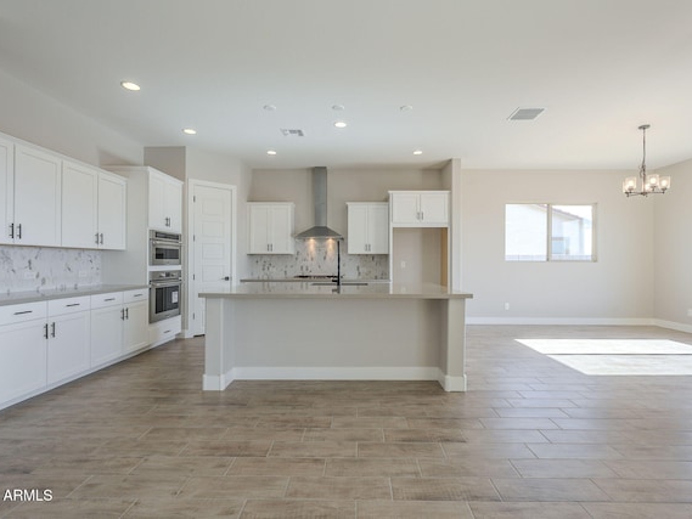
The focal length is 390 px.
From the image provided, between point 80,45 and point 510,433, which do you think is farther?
point 80,45

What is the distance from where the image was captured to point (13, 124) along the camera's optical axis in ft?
12.4

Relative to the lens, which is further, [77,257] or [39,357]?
[77,257]

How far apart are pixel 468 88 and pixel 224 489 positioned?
12.5 feet

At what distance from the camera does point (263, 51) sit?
3.17m

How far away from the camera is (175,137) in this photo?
5448 millimetres

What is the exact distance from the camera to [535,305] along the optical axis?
7.18 meters

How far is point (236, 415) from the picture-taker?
9.64 ft

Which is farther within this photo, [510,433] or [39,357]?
[39,357]

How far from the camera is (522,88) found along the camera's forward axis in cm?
378

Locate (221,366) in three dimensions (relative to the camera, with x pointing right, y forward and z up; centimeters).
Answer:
(-110, 352, -95)

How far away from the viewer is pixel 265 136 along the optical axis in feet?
17.5

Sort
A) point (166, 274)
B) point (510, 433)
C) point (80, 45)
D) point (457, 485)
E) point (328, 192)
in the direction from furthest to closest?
point (328, 192), point (166, 274), point (80, 45), point (510, 433), point (457, 485)

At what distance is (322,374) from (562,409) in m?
2.05

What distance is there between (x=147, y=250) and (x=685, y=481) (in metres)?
5.35

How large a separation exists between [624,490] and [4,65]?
215 inches

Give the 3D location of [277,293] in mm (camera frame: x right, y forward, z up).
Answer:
(-578, 3355, -289)

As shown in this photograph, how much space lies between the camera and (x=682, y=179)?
256 inches

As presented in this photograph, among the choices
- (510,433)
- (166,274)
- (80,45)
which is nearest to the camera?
(510,433)

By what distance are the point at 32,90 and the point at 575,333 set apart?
25.3 feet

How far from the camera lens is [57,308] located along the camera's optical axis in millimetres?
3487

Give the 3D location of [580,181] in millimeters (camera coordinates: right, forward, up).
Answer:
(4339, 7153, 1439)

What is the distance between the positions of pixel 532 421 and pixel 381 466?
130 cm
